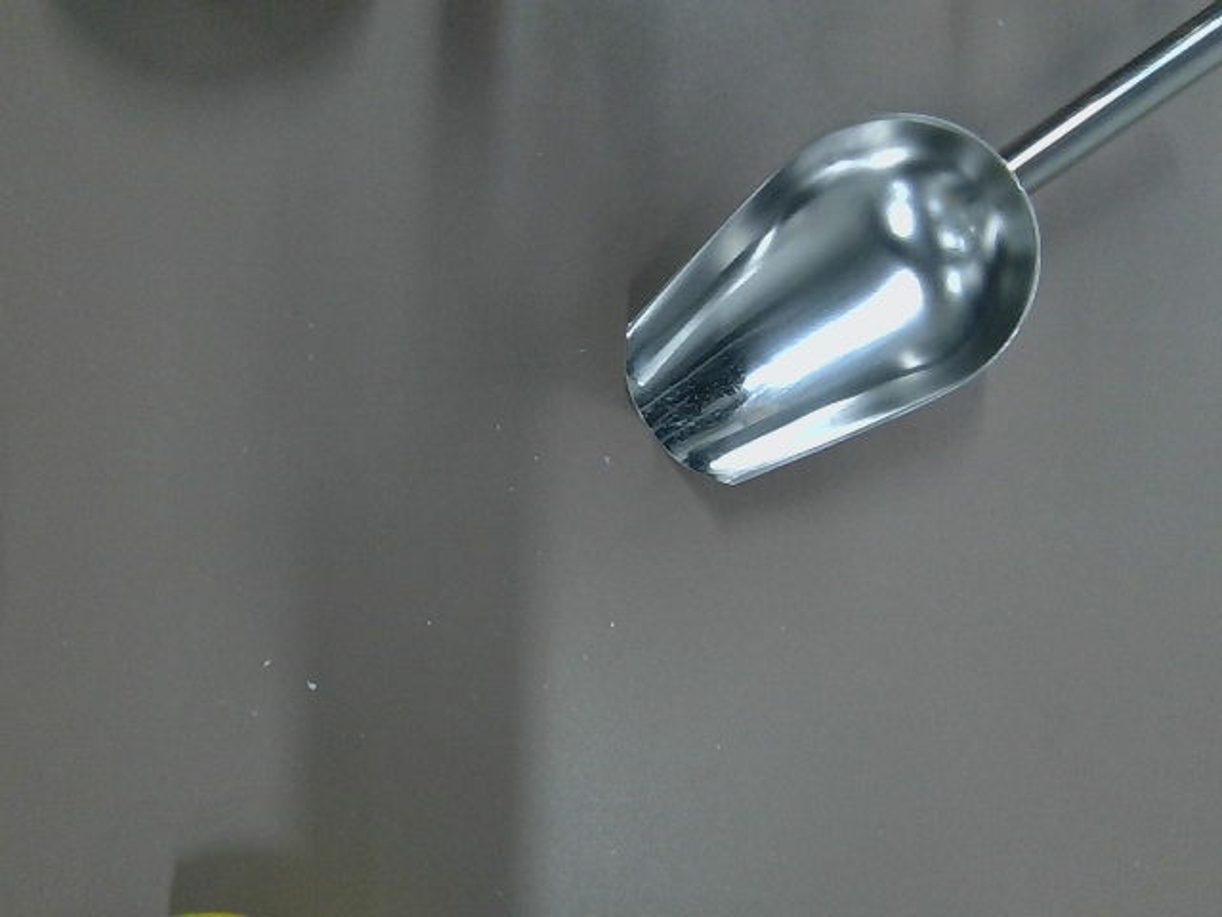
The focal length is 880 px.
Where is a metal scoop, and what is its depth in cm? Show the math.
Pixel: (841, 295)
Opposite edges: (887, 118), (998, 354)
Span in the image = √((998 - 887)² + (354 - 118)²) = 261 px
Physical span ≈ 8.9 cm
Depth = focal length × physical span / span in the image = 880 × 8.9 / 261 = 30.0 cm
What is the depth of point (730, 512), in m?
0.335
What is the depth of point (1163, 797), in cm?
33.0
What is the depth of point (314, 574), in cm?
33.9
